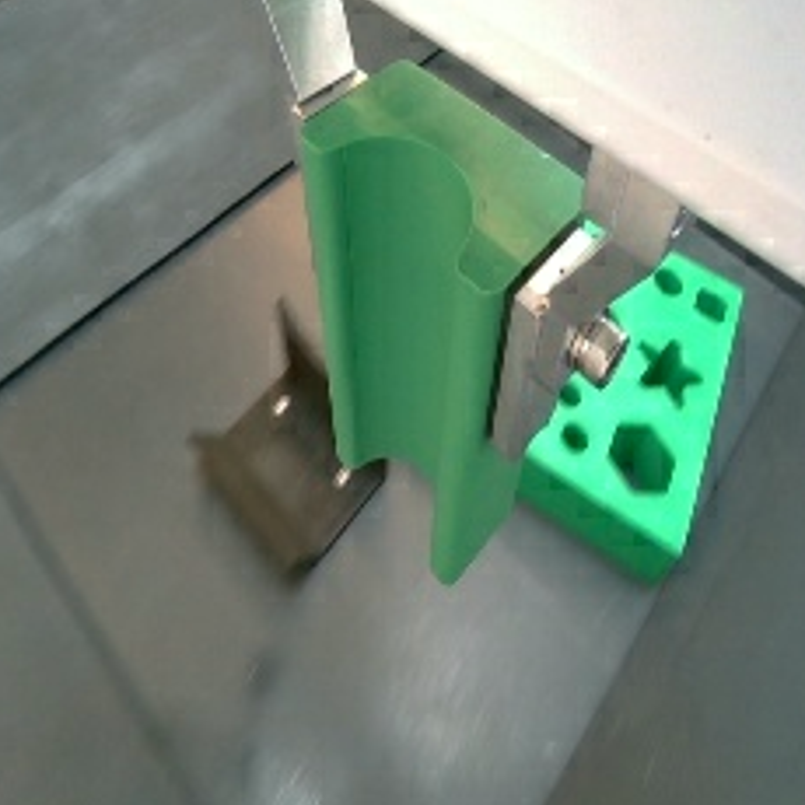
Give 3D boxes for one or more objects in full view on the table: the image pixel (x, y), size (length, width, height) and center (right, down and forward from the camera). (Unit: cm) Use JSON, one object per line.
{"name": "dark metal bracket", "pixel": [278, 467], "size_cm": [12.6, 11.2, 3.7], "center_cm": [-9.2, 4.0, 44.1]}

